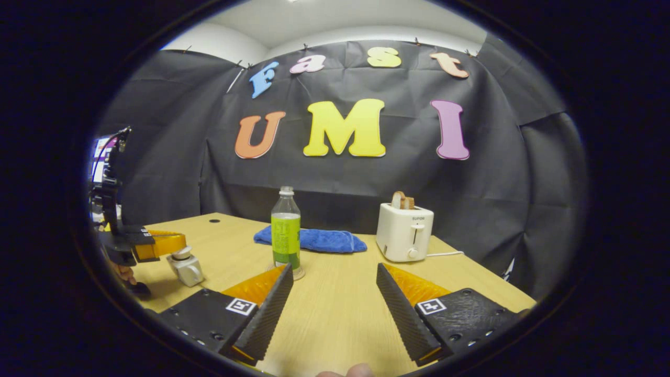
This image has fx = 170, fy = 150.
Looking at this photo, what's the depth of the spot at pixel <320, 73> (cm)? Number only.
74.3
closest to cam between the spot at pixel <333, 287> and the spot at pixel <400, 182>?
spot at pixel <333, 287>
depth from camera for the spot at pixel <327, 141>
Measure in cm. Number only.
68.8
Can you tell how far the spot at pixel <370, 67> is from the camera (cm)? Number only.
67.3
